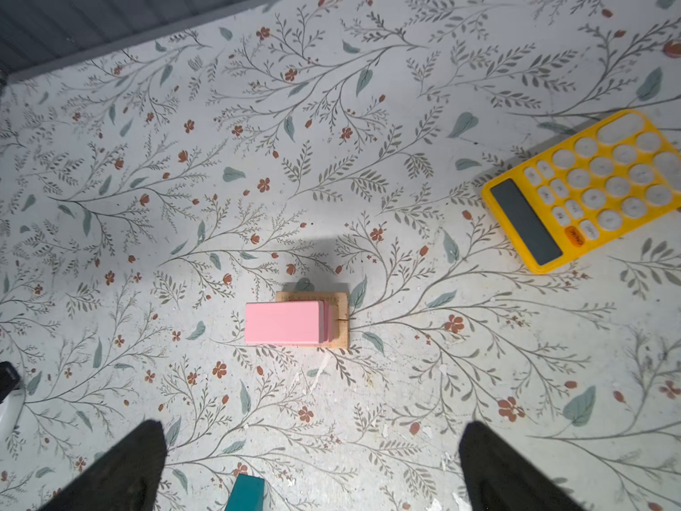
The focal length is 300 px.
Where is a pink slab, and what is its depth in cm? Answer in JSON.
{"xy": [290, 322], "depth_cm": 22.4}
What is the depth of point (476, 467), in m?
0.088
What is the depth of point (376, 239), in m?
0.308
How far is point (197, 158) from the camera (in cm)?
38.8
